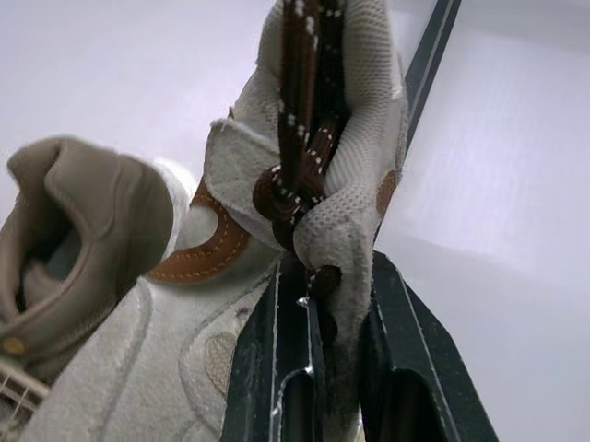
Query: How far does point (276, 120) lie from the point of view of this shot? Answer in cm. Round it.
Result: 9 cm.
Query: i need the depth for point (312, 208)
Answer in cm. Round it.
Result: 7 cm.
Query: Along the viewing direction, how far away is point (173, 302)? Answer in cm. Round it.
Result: 10 cm.
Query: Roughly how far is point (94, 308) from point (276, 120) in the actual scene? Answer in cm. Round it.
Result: 14 cm.
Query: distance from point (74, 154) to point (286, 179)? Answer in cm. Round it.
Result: 15 cm.
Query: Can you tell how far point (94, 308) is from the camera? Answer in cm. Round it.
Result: 17 cm.
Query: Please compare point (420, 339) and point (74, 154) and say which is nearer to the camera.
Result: Point (420, 339).
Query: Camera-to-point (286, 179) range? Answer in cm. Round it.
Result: 6 cm.
